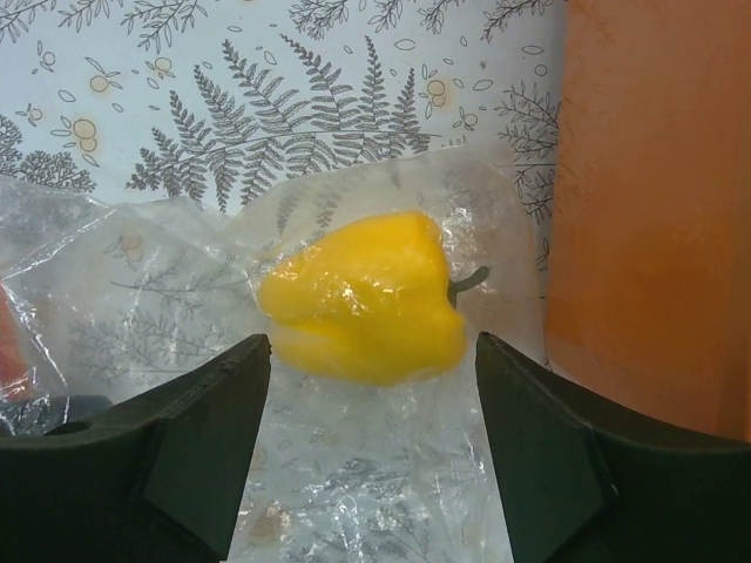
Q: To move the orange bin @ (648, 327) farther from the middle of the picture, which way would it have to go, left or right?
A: right
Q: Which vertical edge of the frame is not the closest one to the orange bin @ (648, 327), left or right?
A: left
